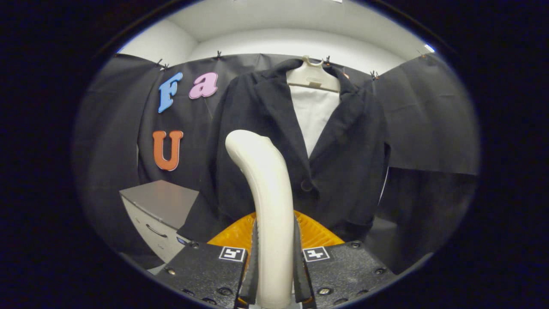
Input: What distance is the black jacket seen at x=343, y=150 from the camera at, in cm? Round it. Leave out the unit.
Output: 24
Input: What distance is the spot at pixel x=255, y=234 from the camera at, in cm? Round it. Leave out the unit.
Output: 9
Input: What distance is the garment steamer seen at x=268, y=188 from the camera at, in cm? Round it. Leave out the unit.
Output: 11
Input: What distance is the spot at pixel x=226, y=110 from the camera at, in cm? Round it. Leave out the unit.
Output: 27
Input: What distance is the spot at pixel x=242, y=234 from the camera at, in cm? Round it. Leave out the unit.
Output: 9
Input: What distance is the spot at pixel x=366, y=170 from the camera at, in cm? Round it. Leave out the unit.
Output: 24
